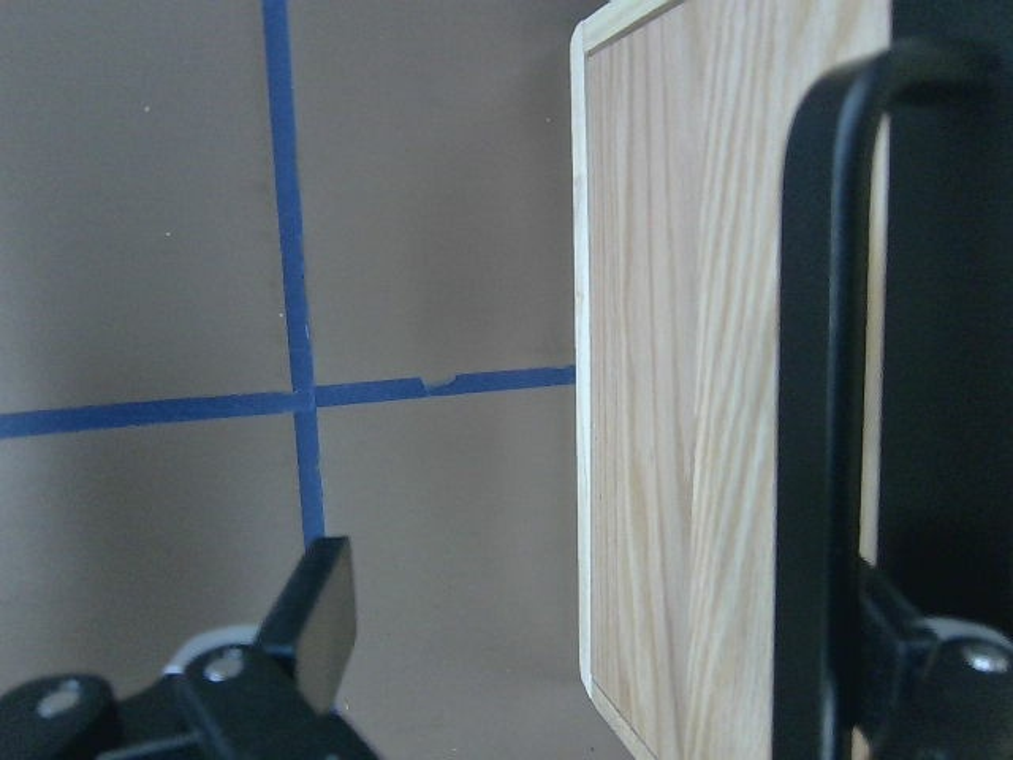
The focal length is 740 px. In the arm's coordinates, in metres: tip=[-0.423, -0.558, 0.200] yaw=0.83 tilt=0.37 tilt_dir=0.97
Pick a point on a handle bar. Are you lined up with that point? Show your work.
Handle bar: at (815, 396)
Spot straight below the gripper: (400, 400)
Gap right in the picture ≈ 0.022 m
Gap up in the picture ≈ 0.041 m
Picture right, in the arm's axes = (cos(yaw), sin(yaw)) = (cos(0.83), sin(0.83)) = (0.675, 0.738)
Picture up, in the arm's axes = (-sin(yaw), cos(yaw)) = (-0.738, 0.675)
Move = gap right × picture right + gap up × picture up = 0.022 × (0.675, 0.738) + 0.041 × (-0.738, 0.675) = (-0.015, 0.044) m
Target = tip + move = (-0.423, -0.558) + (-0.015, 0.044) = (-0.438, -0.514) m
Length of the move = √((-0.015)² + 0.044²) = 0.046 m
Lined up (within 0.02 m)? 0.046 ≥ 0.02, so no
